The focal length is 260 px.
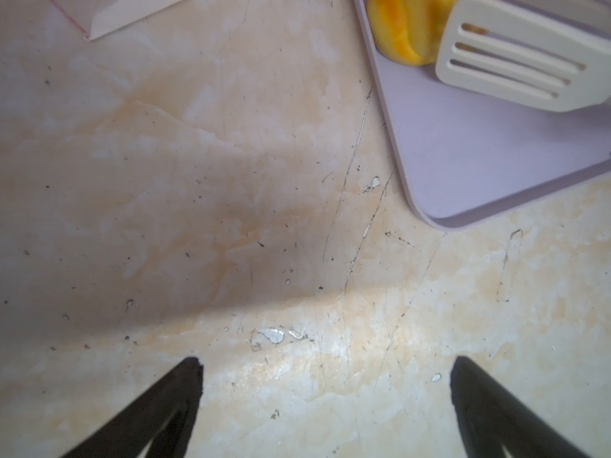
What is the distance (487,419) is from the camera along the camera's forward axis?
0.07m

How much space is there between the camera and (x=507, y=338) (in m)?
0.19

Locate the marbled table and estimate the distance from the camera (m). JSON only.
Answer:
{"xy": [152, 199], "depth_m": 0.160}

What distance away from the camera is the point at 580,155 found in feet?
0.66

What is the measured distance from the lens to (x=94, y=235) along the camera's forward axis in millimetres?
156

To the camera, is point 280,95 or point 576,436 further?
point 576,436

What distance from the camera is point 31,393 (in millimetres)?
152

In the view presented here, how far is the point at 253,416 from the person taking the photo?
167mm

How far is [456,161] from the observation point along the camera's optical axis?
0.18 m

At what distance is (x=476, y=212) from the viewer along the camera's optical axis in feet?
0.60

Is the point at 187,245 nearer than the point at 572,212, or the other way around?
the point at 187,245

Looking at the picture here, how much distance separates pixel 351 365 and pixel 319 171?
12.6cm

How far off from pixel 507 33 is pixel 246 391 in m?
0.24

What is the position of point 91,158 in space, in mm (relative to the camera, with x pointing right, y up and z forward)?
(-119, 37, 156)

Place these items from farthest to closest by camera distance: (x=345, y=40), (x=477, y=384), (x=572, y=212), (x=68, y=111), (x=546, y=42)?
1. (x=572, y=212)
2. (x=345, y=40)
3. (x=68, y=111)
4. (x=546, y=42)
5. (x=477, y=384)

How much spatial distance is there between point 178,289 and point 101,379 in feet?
0.20

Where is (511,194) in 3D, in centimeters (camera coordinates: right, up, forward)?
(16.3, 2.6, 19.1)
